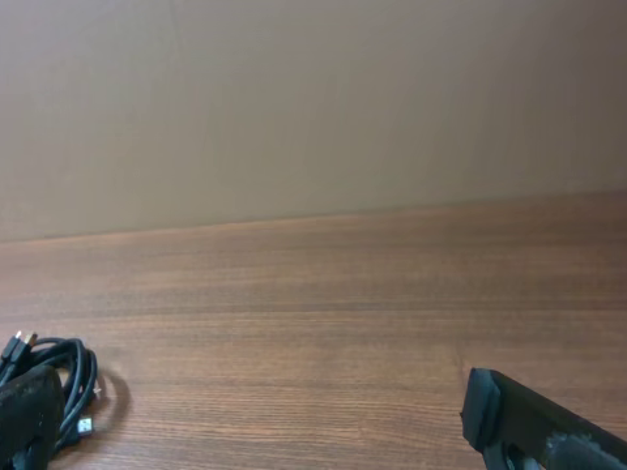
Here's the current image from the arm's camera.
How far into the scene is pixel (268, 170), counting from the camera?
615 mm

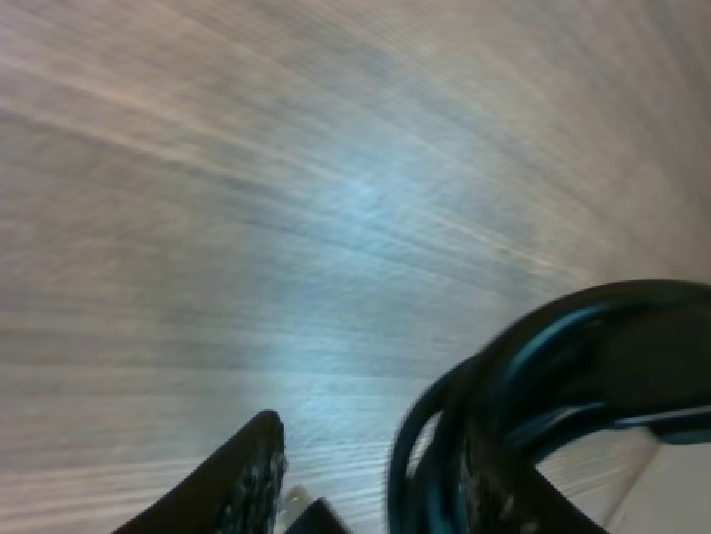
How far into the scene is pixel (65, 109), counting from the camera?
134 mm

